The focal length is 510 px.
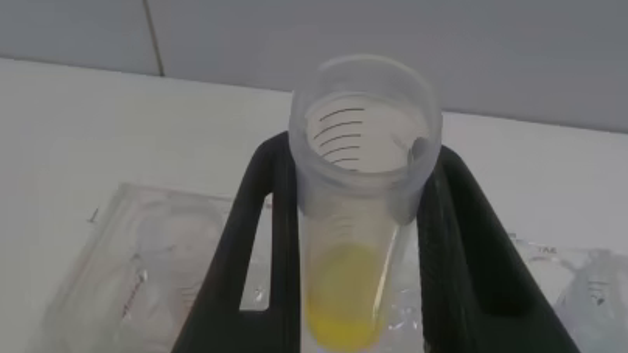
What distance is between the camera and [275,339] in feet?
0.25

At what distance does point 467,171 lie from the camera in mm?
107

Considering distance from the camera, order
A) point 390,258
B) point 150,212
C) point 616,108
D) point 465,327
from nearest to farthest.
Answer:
point 465,327, point 390,258, point 150,212, point 616,108

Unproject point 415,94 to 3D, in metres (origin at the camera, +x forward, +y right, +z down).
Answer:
(0.117, 0.024, -0.019)

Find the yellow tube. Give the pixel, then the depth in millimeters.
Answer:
(352, 288), 133 millimeters

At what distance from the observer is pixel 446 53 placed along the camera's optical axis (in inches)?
14.68

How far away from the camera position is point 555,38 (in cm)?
35.0

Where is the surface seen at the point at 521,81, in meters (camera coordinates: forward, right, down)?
(0.380, 0.156, -0.072)

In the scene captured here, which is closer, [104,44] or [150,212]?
[150,212]

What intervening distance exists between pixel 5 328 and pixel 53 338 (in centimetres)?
2.9

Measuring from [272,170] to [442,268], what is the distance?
4.4 centimetres

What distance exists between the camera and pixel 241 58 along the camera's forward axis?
406mm

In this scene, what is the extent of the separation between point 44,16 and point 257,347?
0.42 meters

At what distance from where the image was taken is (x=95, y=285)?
296 millimetres

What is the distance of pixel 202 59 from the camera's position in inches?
16.29

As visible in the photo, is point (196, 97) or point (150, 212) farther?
point (196, 97)

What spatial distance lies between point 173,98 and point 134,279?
0.17 meters

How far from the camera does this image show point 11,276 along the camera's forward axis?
0.30 meters
